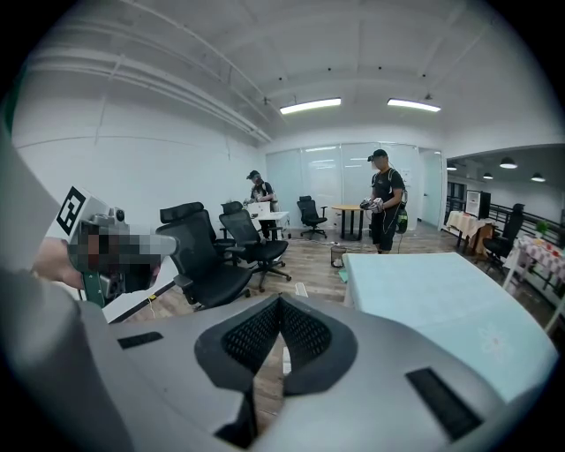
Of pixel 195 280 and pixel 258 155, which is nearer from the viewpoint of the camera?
pixel 195 280

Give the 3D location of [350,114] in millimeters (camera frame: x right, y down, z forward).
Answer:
(1832, -3048, 2660)

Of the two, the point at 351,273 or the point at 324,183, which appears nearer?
the point at 351,273

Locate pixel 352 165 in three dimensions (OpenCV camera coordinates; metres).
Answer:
(1.841, -1.649, 3.047)

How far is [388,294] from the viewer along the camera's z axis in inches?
15.16

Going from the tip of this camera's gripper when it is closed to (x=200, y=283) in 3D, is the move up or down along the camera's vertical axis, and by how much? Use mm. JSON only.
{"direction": "down", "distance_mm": 421}

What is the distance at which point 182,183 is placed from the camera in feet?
5.62

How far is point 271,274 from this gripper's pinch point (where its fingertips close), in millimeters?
1828

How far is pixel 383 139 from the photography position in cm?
257.9

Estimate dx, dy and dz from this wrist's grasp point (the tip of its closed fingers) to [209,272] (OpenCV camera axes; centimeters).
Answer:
(-69.6, 37.2, 106.2)

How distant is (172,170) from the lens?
1536 mm

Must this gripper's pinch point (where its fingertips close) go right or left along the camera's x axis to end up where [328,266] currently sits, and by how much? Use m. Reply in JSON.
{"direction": "right", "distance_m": 0.713}

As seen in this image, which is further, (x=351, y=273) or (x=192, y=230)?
(x=192, y=230)

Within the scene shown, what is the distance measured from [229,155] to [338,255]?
9.680ft

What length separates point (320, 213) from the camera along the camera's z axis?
3.60m

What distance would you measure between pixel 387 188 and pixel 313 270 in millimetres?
1503

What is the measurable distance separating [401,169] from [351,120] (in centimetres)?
182.1

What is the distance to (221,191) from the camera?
248.0 cm

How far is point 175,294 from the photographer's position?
54.93 inches

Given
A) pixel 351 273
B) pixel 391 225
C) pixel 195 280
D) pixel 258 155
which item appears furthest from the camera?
pixel 258 155

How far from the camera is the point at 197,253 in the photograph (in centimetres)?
113.3

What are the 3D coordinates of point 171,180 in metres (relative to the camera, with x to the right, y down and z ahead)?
(-1.601, -0.700, 1.545)

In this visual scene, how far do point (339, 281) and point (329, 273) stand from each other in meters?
0.21

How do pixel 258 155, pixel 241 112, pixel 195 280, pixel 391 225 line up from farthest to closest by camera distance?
1. pixel 258 155
2. pixel 241 112
3. pixel 391 225
4. pixel 195 280

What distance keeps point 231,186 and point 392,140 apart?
13.841 ft

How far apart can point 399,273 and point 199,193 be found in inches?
103.03

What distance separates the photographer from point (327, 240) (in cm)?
289.4
